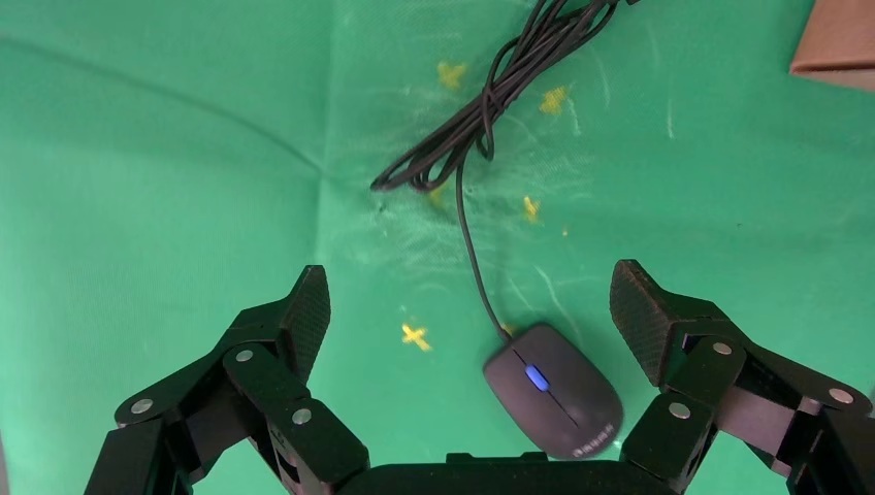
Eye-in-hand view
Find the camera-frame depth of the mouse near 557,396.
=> 28.2 cm
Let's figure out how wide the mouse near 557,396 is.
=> 6.3 cm
